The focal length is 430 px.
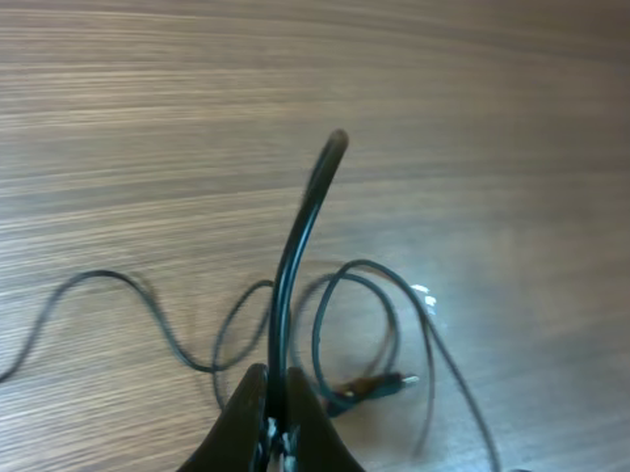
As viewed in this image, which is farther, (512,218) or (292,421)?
(512,218)

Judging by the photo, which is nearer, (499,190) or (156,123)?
(156,123)

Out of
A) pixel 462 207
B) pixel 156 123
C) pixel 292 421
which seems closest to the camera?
pixel 292 421

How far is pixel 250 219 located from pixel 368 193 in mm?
97

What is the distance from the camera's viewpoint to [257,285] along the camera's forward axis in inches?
11.56

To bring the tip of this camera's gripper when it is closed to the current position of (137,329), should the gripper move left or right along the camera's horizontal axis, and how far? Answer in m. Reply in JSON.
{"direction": "left", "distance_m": 0.104}

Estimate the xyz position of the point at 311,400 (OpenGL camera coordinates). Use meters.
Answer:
(-0.001, -0.029, -0.075)

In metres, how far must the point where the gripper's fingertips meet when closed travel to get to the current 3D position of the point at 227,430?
0.03

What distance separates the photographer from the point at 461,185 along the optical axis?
372 millimetres

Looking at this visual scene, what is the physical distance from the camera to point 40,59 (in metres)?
0.26

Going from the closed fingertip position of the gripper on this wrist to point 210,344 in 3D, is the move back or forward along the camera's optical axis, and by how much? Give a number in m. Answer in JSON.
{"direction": "forward", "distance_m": 0.181}

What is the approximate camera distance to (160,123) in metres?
0.28

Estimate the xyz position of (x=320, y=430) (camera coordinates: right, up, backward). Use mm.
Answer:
(1, -29, -64)

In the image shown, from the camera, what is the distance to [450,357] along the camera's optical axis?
0.34 m

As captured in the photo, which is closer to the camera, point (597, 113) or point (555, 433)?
point (555, 433)

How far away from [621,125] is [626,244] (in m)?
0.12

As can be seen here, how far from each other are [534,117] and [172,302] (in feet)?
1.20

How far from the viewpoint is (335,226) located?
322mm

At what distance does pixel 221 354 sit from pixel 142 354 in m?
0.05

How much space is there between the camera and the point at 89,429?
0.796 feet

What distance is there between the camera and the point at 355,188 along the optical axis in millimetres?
333

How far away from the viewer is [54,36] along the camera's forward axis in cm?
26.6

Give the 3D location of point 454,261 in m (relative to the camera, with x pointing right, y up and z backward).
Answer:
(0.113, -0.021, -0.358)

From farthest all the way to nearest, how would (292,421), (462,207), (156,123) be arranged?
(462,207) → (156,123) → (292,421)

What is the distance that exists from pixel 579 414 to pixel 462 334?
13.8 cm

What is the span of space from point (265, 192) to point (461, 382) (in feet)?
0.70

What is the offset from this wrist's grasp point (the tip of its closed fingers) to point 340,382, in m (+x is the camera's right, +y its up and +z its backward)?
(0.027, -0.071, -0.211)
